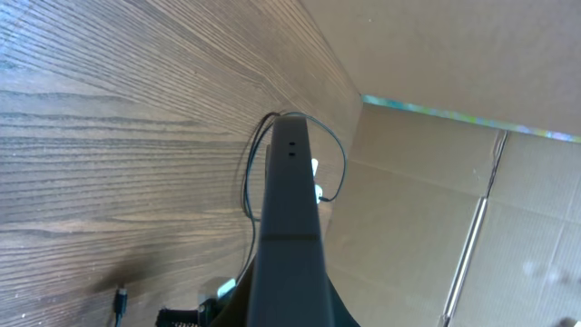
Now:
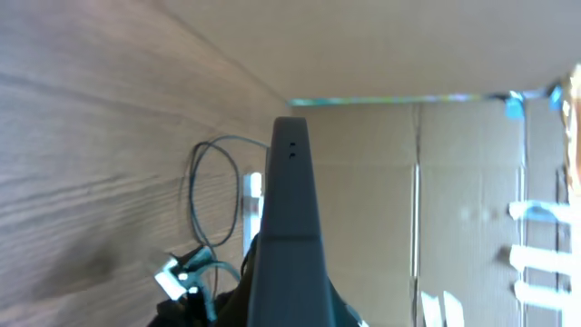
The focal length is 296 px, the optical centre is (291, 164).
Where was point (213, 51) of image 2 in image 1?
[309, 21]
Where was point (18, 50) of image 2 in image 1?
out of view
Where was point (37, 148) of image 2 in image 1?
[130, 70]
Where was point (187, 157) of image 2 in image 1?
[257, 123]
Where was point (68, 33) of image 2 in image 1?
out of view
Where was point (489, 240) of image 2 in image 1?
[550, 306]
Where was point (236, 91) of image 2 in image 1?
[318, 69]
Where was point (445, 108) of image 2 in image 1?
[537, 144]
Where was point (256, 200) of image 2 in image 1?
hidden
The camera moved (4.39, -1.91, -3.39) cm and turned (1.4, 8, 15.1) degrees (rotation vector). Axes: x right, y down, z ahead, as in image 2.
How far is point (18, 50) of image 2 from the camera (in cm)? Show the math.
Same point in image 1: out of view, so can't triangulate
Depth ≈ 27.1 cm
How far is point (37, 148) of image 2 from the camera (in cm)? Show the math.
Same point in image 1: (130, 70)
Lens distortion: small
Corrected for the turn = (130, 70) rotated by (-1.4, -8, -15.1) degrees = (53, 124)
Disparity in y = 124 − 148 = -24 px
Pixels from centre = 124 − 164 = -40 px
Depth = (focal length × move down − pixels from centre × move ahead) / disparity = (296 × (-1.91) − (-40) × (-3.39)) / (-24) = (-565.36 − 135.6) / (-24) = -700.96 / (-24) = 29.2 cm
